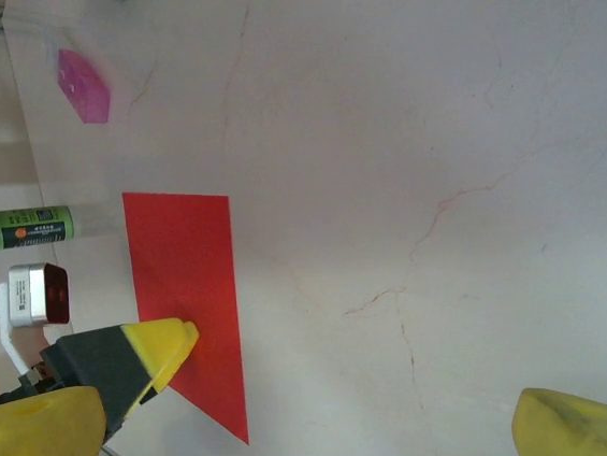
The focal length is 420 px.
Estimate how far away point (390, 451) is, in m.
0.22
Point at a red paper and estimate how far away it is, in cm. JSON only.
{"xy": [179, 233], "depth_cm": 35.4}
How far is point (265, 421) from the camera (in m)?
0.31
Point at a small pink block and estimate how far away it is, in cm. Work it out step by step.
Pixel: (82, 85)
Endpoints: (59, 50), (105, 121)
Size in pixels = sqrt((105 - 59)**2 + (121 - 50)**2) = 85 px
Actual size ~ 9.0 cm
Depth = focal length * actual size / size in pixels = 420 * 9.0 / 85 = 44.5 cm
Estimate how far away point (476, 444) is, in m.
0.18
